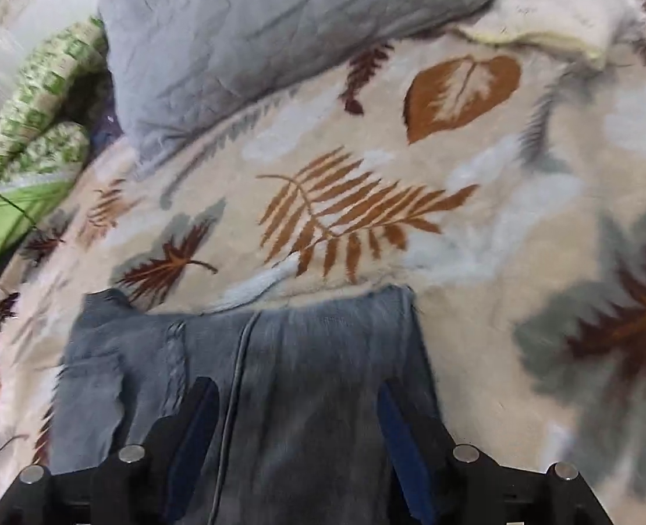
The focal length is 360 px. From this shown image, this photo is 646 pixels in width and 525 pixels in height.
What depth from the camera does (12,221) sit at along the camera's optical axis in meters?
0.461

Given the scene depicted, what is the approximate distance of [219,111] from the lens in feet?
1.406

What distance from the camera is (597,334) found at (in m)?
0.133

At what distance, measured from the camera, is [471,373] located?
6.02 inches

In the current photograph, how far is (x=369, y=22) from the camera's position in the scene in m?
0.350

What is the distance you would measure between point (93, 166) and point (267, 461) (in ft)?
2.099

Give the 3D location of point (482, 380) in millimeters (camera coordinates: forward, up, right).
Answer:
(149, -53, 75)

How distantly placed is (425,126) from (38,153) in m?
0.663

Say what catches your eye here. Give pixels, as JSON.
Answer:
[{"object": "pants", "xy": [288, 404]}]

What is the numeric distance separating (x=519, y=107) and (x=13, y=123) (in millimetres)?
774

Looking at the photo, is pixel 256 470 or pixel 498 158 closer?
pixel 256 470

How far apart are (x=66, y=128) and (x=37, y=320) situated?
38.2cm

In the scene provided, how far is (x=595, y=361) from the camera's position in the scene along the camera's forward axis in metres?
0.128

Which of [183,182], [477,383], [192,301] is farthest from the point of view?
[183,182]

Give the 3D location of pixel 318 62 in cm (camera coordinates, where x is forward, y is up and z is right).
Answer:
(39.1, 24.7, -0.2)

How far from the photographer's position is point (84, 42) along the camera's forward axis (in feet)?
1.499

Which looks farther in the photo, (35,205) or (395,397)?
(35,205)

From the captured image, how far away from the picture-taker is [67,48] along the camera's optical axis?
0.446m
